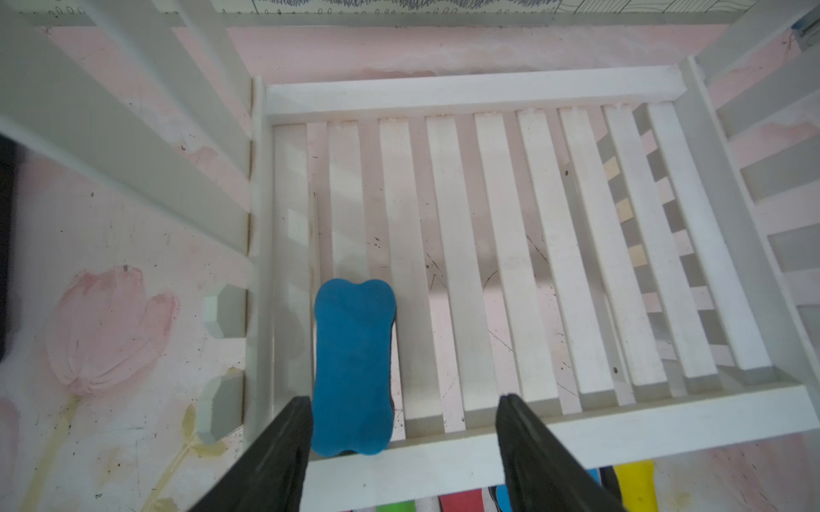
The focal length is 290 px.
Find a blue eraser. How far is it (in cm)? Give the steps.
Location: (354, 310)
Edges: (316, 367), (389, 368)
Size in the image = √((389 − 316)² + (368 − 367)²) = 73 px
True size ≈ 3.2 cm
Distance = focal length × true size ÷ size in the image = 290 × 3.2 ÷ 73 = 12.7 cm
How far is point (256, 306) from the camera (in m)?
0.135
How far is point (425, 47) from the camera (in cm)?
36.5
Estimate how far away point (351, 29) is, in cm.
36.5
